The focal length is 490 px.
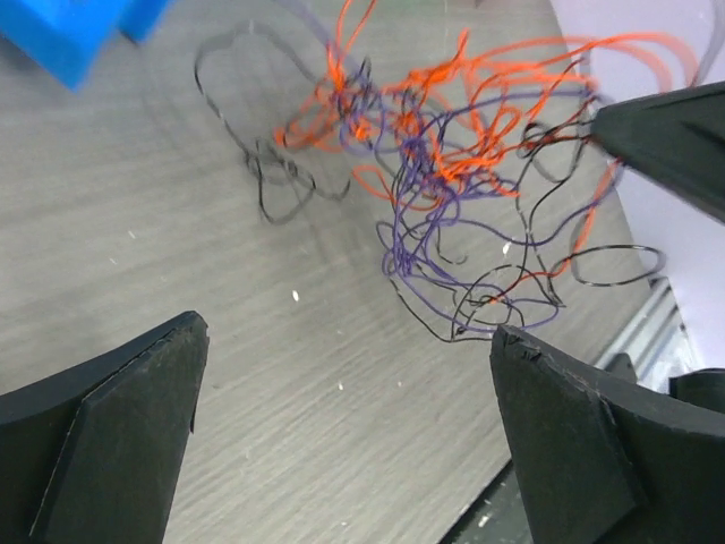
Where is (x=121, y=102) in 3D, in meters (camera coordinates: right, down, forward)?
(-0.123, -0.086, 0.246)

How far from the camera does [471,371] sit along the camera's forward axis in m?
0.380

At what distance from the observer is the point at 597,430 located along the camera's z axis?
84 mm

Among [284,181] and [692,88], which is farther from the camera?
[284,181]

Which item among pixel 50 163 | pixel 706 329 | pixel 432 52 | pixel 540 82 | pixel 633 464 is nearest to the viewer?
pixel 633 464

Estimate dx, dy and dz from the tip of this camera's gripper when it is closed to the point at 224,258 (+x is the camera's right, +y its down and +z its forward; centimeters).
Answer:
(-7.1, -2.6, 11.8)

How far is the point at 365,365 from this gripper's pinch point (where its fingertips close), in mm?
171

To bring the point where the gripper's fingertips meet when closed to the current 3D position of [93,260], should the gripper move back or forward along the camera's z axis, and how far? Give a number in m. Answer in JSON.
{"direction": "forward", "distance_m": 0.075}

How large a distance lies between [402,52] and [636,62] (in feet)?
1.244

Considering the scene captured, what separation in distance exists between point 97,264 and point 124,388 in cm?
15.3

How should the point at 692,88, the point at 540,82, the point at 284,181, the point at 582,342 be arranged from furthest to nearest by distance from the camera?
the point at 540,82 > the point at 582,342 > the point at 284,181 > the point at 692,88

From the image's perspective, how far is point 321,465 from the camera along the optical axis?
28.0 centimetres

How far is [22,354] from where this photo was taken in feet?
0.657

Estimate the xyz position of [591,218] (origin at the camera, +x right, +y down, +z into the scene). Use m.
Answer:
(0.266, -0.062, 0.569)

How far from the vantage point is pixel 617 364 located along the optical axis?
0.532m

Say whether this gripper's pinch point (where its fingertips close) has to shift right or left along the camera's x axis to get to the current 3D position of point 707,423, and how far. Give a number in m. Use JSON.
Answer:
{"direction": "right", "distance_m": 0.055}

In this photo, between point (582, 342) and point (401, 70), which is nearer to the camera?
point (401, 70)

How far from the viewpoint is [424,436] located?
1.102 feet

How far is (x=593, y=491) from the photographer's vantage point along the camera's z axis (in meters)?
0.086

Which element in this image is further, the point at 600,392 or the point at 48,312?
the point at 48,312

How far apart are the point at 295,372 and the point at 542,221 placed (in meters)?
0.324

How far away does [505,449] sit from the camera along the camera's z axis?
0.389 m

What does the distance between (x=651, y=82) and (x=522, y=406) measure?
2.094 ft

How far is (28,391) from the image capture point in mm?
87

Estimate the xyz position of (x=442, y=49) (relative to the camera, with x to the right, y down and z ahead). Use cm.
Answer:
(7.2, -20.0, 44.0)

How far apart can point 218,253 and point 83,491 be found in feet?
0.631

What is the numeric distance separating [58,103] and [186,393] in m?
0.176
